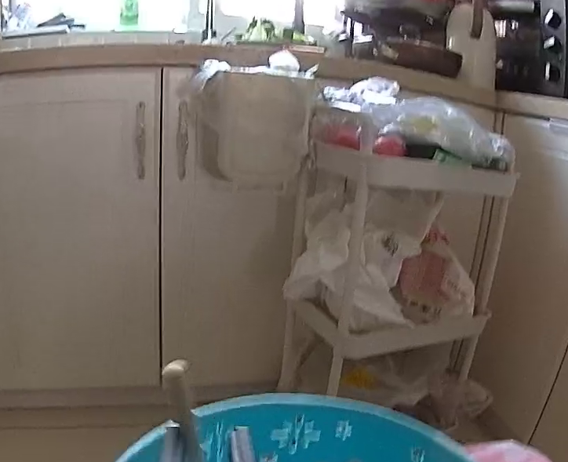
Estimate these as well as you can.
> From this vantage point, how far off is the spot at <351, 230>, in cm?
Its depth is about 73.1 centimetres.
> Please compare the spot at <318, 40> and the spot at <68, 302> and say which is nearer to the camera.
The spot at <68, 302> is nearer the lens.
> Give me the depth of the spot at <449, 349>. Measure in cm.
Around 96.1 centimetres.
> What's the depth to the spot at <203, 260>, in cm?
Roughly 94.2 centimetres from the viewpoint.
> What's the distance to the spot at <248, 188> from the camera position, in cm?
92.7 centimetres.
